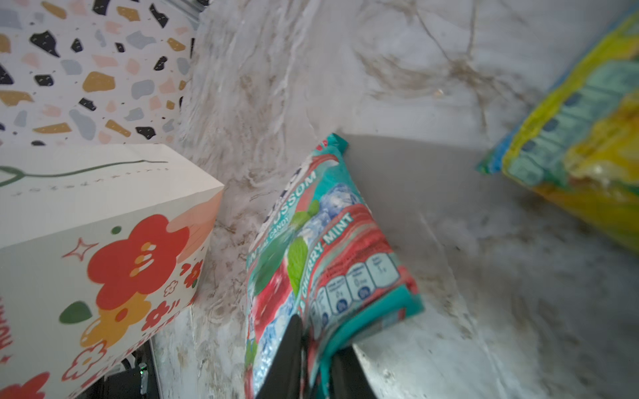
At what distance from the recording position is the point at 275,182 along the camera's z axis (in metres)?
0.239

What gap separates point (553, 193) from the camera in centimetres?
7.8

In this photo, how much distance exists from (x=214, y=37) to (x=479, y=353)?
1.922 ft

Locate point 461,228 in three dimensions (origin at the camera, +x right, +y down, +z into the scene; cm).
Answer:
(7.6, 1.4, 11.5)

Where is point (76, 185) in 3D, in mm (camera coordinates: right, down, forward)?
(-189, -10, 176)

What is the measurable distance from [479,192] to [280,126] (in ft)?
0.631

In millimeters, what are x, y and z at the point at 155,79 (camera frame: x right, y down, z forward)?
(-421, -294, 589)

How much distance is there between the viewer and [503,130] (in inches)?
4.28

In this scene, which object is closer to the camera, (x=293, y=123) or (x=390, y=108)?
(x=390, y=108)

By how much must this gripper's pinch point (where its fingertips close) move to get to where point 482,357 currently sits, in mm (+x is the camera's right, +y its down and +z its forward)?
(79, 19, 9)

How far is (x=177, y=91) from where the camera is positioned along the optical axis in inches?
24.71

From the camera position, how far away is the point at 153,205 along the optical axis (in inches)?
7.44

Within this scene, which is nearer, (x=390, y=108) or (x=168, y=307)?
(x=390, y=108)

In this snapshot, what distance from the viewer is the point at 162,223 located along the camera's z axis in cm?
20.6

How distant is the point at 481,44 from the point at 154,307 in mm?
371

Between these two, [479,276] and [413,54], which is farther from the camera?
[413,54]

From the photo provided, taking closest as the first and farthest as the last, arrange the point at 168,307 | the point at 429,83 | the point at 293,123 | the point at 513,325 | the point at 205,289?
the point at 513,325, the point at 429,83, the point at 293,123, the point at 168,307, the point at 205,289

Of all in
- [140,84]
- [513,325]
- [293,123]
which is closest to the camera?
[513,325]

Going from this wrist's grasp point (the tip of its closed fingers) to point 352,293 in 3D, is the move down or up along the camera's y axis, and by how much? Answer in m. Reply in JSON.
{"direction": "up", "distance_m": 0.020}

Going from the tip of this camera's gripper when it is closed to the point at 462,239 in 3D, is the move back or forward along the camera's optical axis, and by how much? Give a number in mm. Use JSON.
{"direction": "forward", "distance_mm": 20}

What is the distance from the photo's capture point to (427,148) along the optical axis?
0.132m

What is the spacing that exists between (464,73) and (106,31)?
74.4 cm

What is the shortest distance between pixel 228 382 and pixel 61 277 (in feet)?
0.620

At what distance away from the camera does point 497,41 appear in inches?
4.53

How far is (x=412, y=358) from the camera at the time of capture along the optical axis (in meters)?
0.123

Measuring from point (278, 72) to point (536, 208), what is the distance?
261 millimetres

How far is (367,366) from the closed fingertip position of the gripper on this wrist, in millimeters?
75
